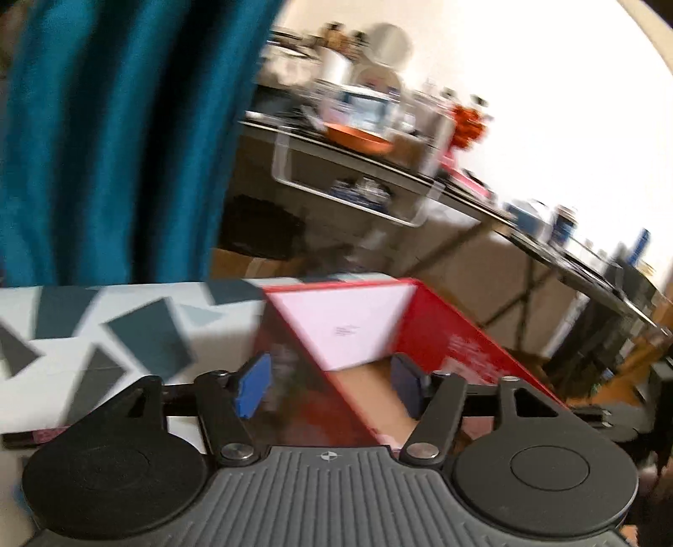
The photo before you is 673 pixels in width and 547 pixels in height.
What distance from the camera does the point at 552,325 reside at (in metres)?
1.586

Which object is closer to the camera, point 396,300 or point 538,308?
point 396,300

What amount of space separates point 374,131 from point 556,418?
37.17 inches

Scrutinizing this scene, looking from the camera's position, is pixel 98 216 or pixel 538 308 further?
pixel 538 308

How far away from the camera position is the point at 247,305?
1.538 feet

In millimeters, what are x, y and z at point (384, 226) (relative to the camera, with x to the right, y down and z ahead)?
(224, -237, 1280)

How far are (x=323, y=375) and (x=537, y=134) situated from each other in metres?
1.427

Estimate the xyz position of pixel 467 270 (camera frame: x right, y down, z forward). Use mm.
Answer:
(649, -59, 1394)

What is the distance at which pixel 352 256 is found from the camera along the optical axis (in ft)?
4.383

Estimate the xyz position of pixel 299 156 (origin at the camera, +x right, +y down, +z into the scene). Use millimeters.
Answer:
(-74, -301, 706)

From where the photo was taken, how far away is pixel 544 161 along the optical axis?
1101 millimetres

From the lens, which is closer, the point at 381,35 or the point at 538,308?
the point at 381,35

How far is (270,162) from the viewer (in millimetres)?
1134

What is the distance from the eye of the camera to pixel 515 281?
1443 millimetres

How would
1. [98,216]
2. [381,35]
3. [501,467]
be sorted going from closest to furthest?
[501,467] → [98,216] → [381,35]

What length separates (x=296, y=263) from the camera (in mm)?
1038

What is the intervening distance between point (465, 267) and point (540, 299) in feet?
1.881

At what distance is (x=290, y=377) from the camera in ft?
0.798

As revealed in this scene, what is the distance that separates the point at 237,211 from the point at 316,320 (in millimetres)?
754

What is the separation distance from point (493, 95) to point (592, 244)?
1045 millimetres

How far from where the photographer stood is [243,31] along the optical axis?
33.2 centimetres

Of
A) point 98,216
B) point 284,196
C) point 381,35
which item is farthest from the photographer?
point 284,196

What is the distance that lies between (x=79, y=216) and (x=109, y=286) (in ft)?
0.385
